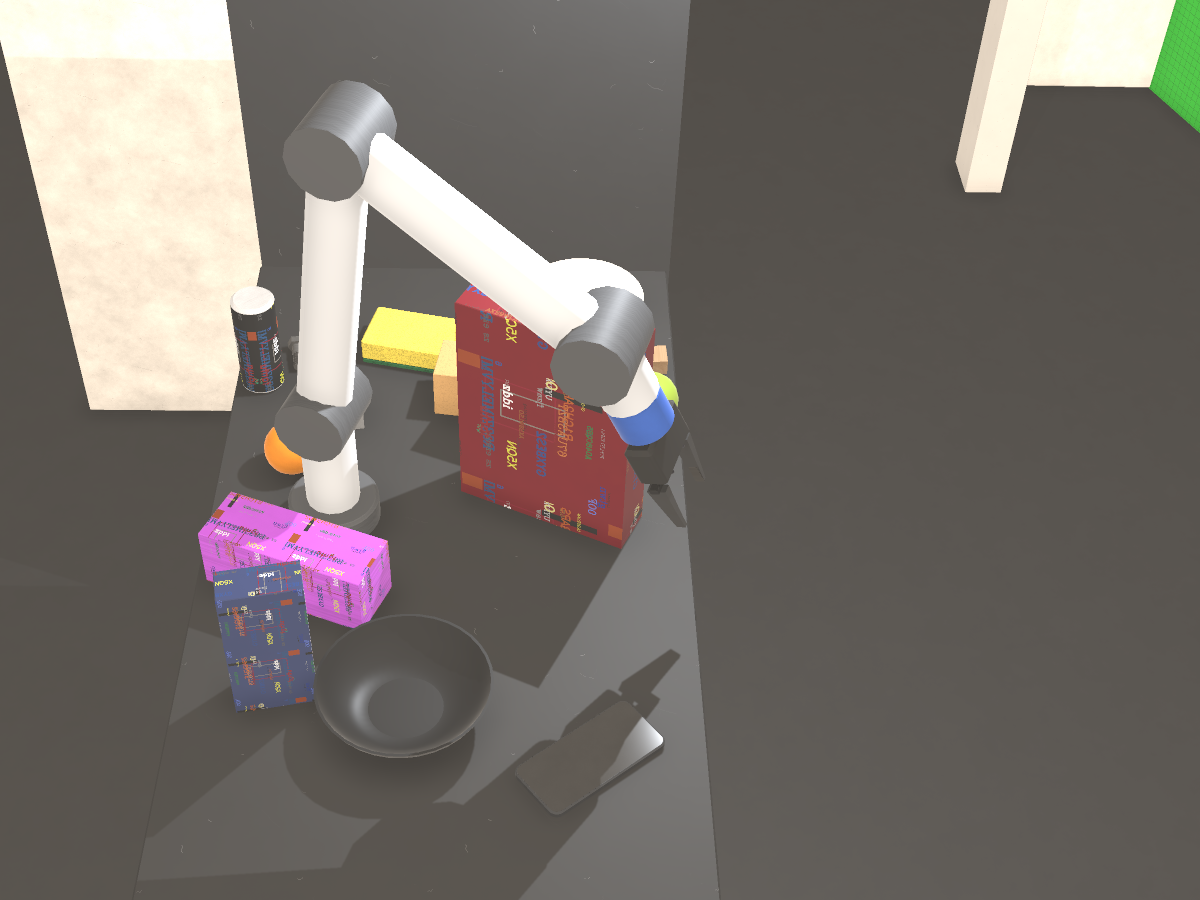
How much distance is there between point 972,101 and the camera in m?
3.96

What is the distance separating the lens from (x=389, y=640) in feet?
5.74

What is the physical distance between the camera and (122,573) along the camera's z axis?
3.05 metres

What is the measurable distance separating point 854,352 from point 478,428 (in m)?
1.86

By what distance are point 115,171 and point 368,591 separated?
149.6cm

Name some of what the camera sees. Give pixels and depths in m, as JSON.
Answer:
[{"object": "box", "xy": [265, 635], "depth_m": 1.632}]

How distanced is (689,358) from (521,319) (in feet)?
6.60

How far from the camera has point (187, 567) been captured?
306.3 centimetres

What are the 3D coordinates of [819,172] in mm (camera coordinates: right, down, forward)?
(543, -686, 4071)

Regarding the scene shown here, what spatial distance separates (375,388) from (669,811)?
712 millimetres

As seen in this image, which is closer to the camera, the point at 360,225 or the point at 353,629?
the point at 360,225

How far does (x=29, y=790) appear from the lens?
2.70m

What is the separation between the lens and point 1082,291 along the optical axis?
12.335 ft

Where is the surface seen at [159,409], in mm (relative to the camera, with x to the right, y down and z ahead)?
(-899, -83, 3363)

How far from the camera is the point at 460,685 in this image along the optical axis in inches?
67.96

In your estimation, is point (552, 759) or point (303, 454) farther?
point (303, 454)

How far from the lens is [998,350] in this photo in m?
3.60

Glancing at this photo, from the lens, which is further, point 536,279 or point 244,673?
point 244,673
